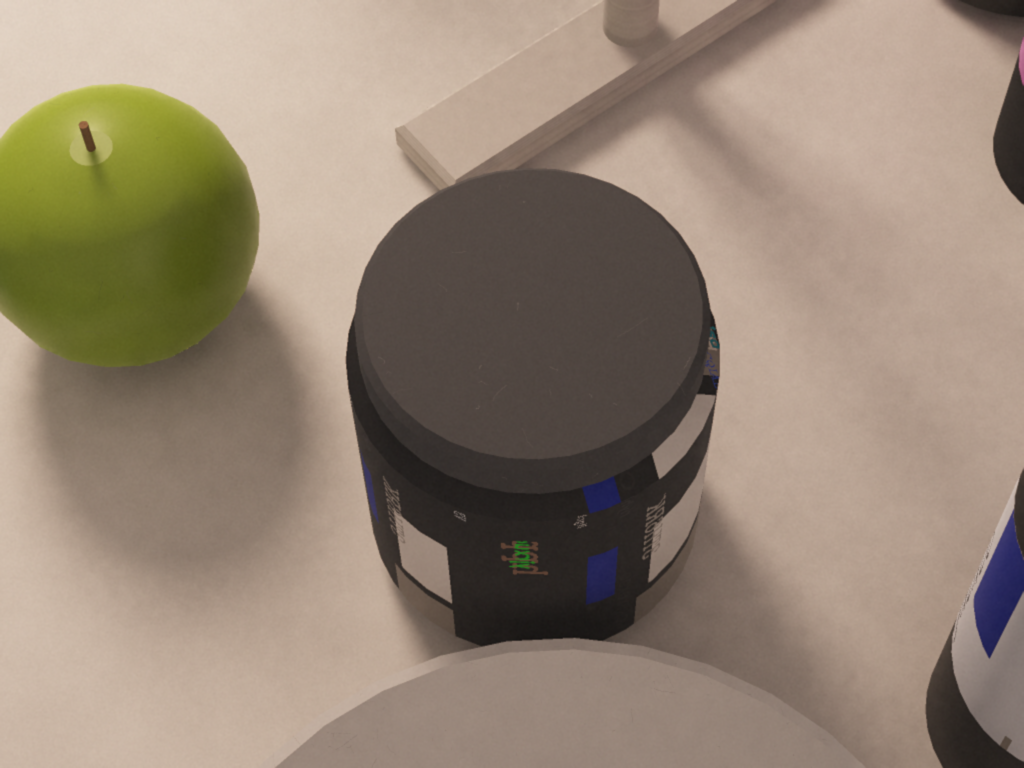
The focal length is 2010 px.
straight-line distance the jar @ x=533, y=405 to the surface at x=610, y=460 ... 2.1 cm
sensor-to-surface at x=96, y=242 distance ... 52.3 cm
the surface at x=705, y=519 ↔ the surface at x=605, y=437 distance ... 11.4 cm
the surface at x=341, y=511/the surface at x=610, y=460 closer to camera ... the surface at x=610, y=460
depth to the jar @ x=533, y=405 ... 45.1 cm
